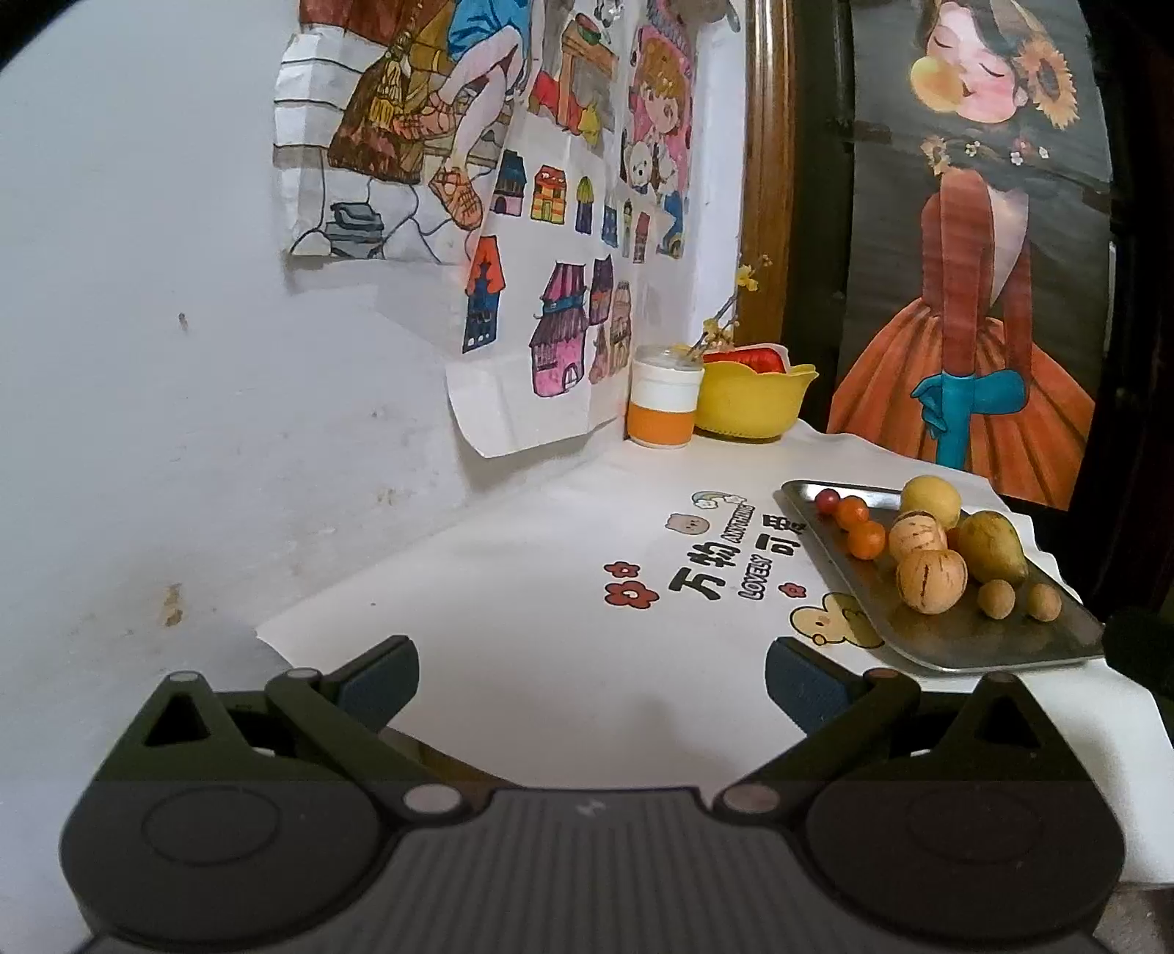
Prompt: Wedging a spacer between the white-and-orange jar and the green-yellow pear, should it be placed just right or left of the green-yellow pear in the image?
Response: Left

Prompt: If you swept your gaze across the photo from one side edge to the other, which edge, left or right, should you start from to reach the green-yellow pear as early as possible?
Response: Right

Prompt: If I poke the steel tray @ (954, 649) on its left side, will it slide toward the centre of the photo?
Response: No

Prompt: If each half of the frame held a separate inventory, which half's inventory, left or right, would be missing the steel tray @ (954, 649)?
Response: Left

